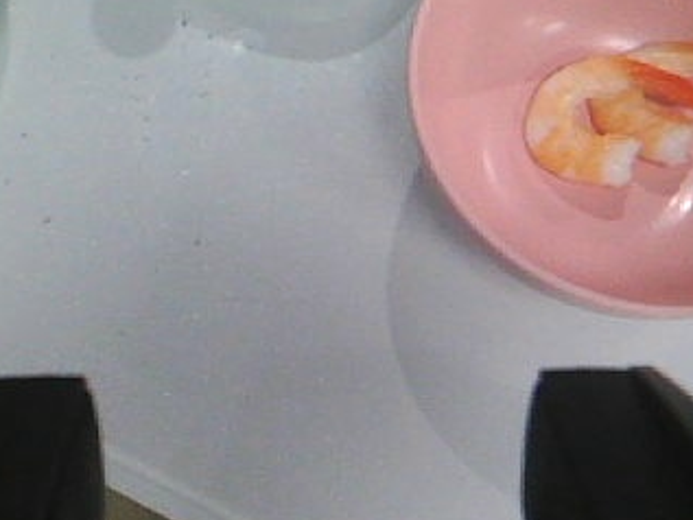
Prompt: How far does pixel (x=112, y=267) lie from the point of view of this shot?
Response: 33.8 cm

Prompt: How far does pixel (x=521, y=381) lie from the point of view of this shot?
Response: 33.7 cm

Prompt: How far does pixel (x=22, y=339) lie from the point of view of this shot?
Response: 32.9 cm

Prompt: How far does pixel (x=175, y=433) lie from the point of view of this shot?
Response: 32.5 cm

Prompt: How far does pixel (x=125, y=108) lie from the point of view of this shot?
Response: 35.3 cm

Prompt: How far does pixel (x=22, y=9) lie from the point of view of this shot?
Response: 36.0 cm

